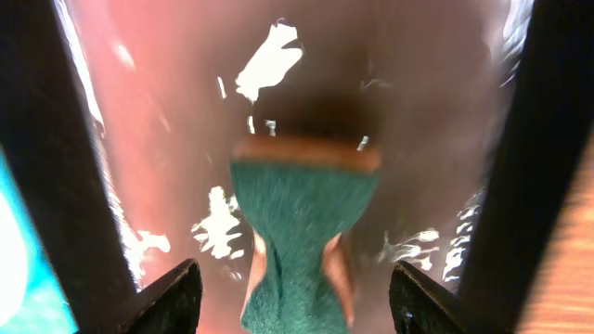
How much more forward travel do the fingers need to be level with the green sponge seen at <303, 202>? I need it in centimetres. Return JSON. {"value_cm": 2.1}
